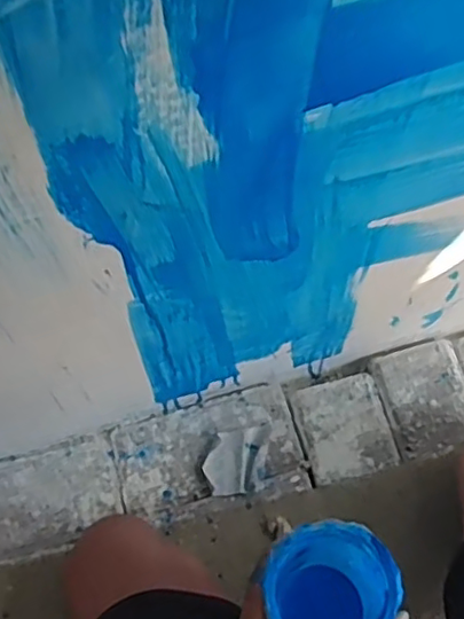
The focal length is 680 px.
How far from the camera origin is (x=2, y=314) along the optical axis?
20.77 inches

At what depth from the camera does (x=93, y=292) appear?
1.750ft

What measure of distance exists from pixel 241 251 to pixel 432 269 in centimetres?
22.7

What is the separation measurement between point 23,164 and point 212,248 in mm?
167

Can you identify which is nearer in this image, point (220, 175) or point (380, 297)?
point (220, 175)

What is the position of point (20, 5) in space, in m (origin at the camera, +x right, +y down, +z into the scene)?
(-0.092, -0.133, 0.310)

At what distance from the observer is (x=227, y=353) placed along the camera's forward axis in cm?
71.4

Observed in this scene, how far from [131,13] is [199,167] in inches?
4.82

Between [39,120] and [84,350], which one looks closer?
[39,120]

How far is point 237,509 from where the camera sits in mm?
753

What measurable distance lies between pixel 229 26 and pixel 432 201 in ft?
0.850

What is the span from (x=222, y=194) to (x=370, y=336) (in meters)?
0.388

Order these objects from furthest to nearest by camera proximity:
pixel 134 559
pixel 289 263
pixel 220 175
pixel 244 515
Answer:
1. pixel 244 515
2. pixel 134 559
3. pixel 289 263
4. pixel 220 175

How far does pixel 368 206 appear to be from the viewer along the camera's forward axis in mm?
525

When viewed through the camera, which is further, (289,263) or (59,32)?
(289,263)

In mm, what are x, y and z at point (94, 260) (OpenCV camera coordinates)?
(-99, -35, 501)

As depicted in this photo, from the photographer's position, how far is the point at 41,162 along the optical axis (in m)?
0.398

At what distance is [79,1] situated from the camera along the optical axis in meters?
0.314

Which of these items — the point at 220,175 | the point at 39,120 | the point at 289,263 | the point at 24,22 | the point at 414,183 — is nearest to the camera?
the point at 24,22

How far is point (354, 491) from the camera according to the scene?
0.758 metres

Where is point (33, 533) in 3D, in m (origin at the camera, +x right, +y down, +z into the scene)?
(-0.220, 0.251, 0.761)

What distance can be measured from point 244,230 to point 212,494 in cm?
37.1

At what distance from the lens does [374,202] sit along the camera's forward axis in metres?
0.520
